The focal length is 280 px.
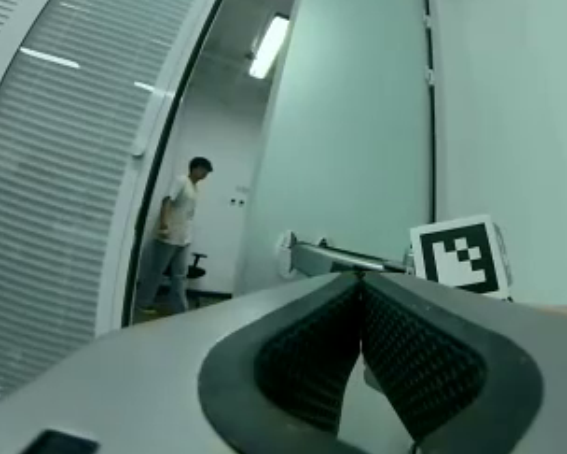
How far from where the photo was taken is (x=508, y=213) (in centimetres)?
81.8

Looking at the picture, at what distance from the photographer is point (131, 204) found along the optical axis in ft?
1.988

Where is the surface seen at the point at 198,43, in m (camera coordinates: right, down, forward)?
(-0.245, -0.449, 0.635)

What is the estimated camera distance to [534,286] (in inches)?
28.36

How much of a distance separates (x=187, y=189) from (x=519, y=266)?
103.6 centimetres

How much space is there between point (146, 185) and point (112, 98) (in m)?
0.223

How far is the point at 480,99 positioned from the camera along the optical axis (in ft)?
3.025

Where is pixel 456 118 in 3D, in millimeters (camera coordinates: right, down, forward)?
(677, -404, 912)

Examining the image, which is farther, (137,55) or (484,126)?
(484,126)

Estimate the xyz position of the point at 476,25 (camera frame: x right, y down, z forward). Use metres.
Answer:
(0.917, -0.947, 0.904)

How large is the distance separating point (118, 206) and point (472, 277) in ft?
2.130

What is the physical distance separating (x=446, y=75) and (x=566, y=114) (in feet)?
1.675

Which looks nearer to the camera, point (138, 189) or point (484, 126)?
point (138, 189)

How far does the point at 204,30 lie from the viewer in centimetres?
63.6

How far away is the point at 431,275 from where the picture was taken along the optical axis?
19.2 centimetres

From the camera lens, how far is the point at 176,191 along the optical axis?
2.132ft

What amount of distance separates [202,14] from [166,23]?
3.85 inches

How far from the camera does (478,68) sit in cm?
92.0

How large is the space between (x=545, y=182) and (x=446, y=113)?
0.457m

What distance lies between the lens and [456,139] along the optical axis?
2.980 ft
